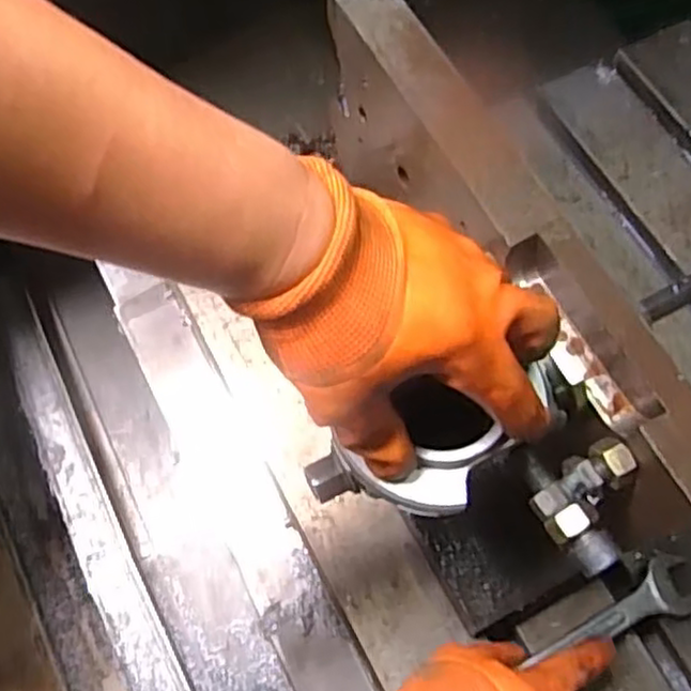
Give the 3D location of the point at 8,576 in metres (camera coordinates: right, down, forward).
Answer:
(-0.450, 0.307, 0.979)

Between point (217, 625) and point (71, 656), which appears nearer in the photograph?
point (217, 625)

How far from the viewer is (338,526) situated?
0.596 metres

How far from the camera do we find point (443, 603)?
0.574 meters

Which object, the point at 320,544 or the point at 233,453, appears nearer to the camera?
the point at 320,544

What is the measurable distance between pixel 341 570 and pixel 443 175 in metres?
0.315

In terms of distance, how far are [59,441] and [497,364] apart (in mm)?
813

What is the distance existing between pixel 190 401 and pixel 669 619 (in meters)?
0.606

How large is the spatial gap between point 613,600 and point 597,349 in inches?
9.29

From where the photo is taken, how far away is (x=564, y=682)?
0.465 metres

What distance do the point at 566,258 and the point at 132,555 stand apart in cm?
67.8

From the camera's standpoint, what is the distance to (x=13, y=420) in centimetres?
110.9

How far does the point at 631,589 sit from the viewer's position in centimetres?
56.7

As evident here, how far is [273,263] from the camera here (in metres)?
0.277

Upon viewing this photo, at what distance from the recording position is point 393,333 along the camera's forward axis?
303mm

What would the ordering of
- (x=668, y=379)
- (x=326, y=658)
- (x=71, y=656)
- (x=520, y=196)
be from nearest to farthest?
(x=668, y=379) < (x=520, y=196) < (x=326, y=658) < (x=71, y=656)

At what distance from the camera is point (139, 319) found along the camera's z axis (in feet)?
2.490

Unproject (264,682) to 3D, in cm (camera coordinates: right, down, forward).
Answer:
(-9.4, 39.1, 85.5)

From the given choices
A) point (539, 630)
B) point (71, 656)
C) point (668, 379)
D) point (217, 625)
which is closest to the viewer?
point (668, 379)

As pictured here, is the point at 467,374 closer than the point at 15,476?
Yes

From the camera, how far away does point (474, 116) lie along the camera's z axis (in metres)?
0.464

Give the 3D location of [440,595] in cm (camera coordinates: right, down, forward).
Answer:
(7.3, 19.4, 57.7)

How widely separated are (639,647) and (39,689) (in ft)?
2.427
